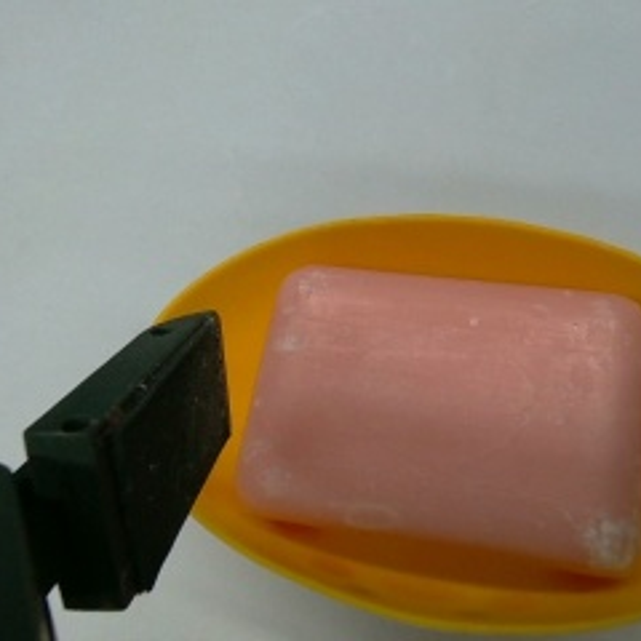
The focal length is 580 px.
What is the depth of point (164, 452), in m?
0.076
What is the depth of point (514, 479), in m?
0.101
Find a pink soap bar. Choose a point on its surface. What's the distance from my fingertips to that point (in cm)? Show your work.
Where the fingertips would meet: pixel (453, 364), depth ≈ 11.2 cm
Pink soap bar: pixel (444, 420), depth ≈ 10.6 cm
Ahead = object depth - fingertip depth = 10.6 - 11.2 = -0.6 cm
Right of the fingertips ≈ -0.2 cm
Down from the fingertips ≈ 1.0 cm
Distance = sqrt(ahead^2 + right^2 + down^2) = sqrt((-0.6)^2 + (-0.2)^2 + 1.0^2) = 1.2 cm
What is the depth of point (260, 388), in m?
0.115
